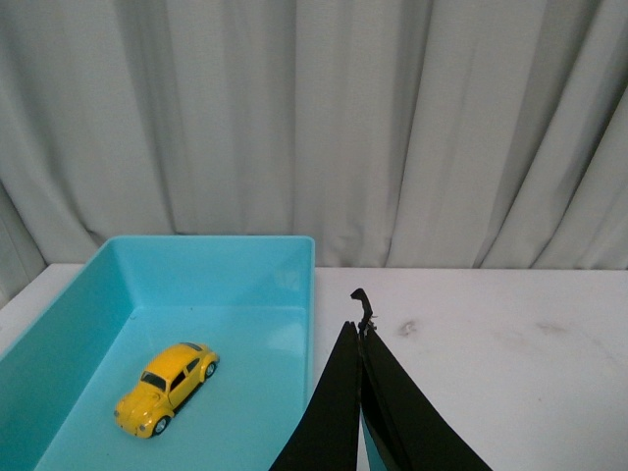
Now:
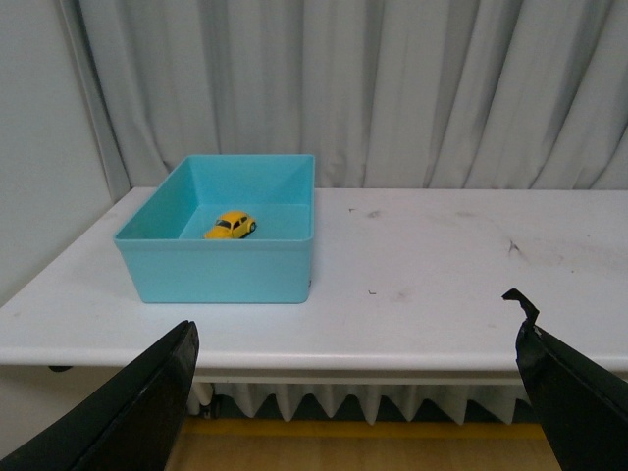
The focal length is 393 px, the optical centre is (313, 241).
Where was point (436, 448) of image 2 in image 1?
hidden
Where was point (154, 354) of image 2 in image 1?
on the gripper
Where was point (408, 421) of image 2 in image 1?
hidden
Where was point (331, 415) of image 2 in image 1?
hidden
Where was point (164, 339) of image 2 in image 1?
on the gripper
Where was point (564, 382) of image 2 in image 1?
on the gripper
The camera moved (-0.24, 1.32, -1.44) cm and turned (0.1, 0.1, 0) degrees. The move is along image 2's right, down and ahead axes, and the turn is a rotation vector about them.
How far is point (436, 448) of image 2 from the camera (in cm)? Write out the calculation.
Same point in image 1: hidden, so can't triangulate
Depth by eye ≈ 91.1 cm
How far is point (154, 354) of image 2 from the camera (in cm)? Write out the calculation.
Same point in image 1: it moves with the camera, so can't triangulate
Depth by eye ≈ 8.4 cm
